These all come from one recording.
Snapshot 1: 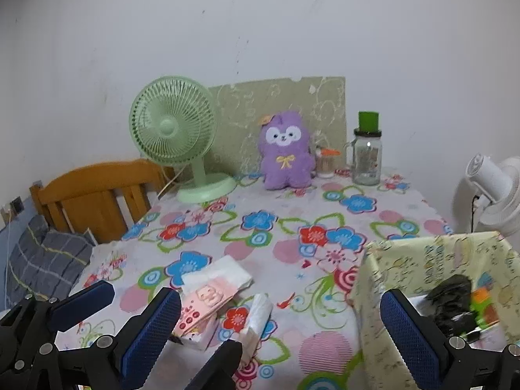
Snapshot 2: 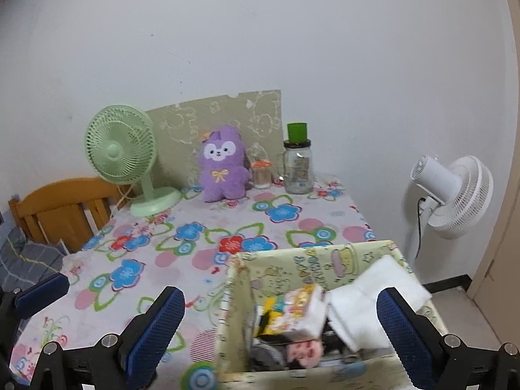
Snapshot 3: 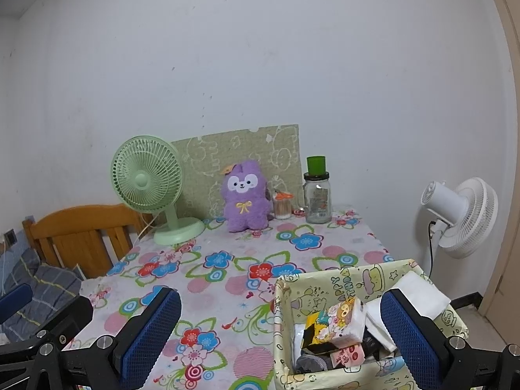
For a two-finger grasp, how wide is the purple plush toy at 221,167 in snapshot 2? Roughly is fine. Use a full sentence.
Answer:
The width of the purple plush toy at 221,167 in snapshot 2 is 5 inches.
